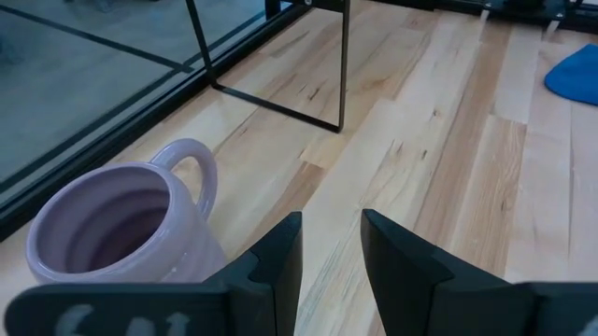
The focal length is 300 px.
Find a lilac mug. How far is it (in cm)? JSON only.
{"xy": [119, 231], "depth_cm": 21.4}
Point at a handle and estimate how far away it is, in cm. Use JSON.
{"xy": [183, 148], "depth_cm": 22.1}
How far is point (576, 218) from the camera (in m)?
0.275
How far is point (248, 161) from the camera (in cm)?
33.6
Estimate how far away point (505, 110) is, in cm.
37.9
